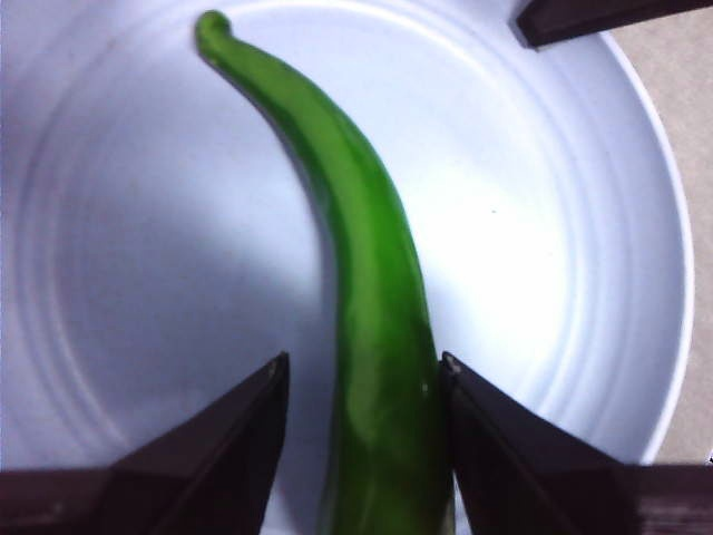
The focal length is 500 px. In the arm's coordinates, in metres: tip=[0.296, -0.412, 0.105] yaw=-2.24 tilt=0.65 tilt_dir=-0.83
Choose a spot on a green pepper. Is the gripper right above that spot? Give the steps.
Green pepper: pixel (390, 484)
Spot straight below the gripper: (364, 370)
Offset right in the picture ≈ 0.004 m
Offset up in the picture ≈ -0.026 m
Picture right, in the arm's axes = (cos(yaw), sin(yaw)) = (cos(-2.24), sin(-2.24)) = (-0.620, -0.784)
Picture up, in the arm's axes = (-sin(yaw), cos(yaw)) = (0.784, -0.620)
Move = offset right · picture right + offset up · picture up = 0.004 · (-0.620, -0.784) + (-0.026) · (0.784, -0.620) = (-0.023, 0.013) m
Goal = tip + move = (0.296, -0.412) + (-0.023, 0.013) = (0.273, -0.399) m
Length of the move = √((-0.023)² + 0.013²) = 0.026 m
Lined up (within 0.02 m)? 0.026 ≥ 0.02, so no
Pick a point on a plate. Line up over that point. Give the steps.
Plate: pixel (167, 253)
Spot straight below the gripper: (364, 370)
Offset right in the picture ≈ -0.059 m
Offset up in the picture ≈ 0.037 m
Picture right, in the arm's axes = (cos(yaw), sin(yaw)) = (cos(-2.24), sin(-2.24)) = (-0.620, -0.784)
Picture up, in the arm's axes = (-sin(yaw), cos(yaw)) = (0.784, -0.620)
Move = offset right · picture right + offset up · picture up = -0.059 · (-0.620, -0.784) + 0.037 · (0.784, -0.620) = (0.066, 0.023) m
Goal = tip + move = (0.296, -0.412) + (0.066, 0.023) = (0.362, -0.389) m
Length of the move = √(0.066² + 0.023²) = 0.070 m
Lined up before the move (within 0.02 m)? 0.070 ≥ 0.02, so no
